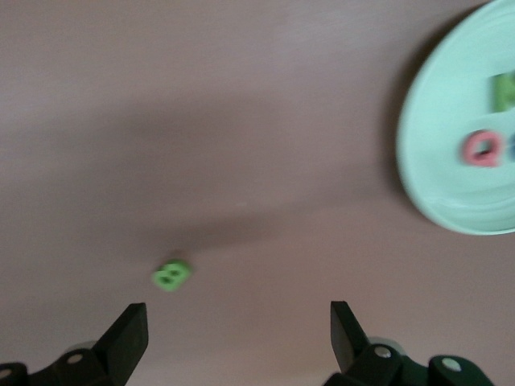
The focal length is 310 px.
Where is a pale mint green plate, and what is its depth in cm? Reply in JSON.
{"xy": [467, 199], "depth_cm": 28.7}
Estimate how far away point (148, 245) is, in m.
0.296
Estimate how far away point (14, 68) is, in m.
0.237
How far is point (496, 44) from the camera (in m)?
0.244
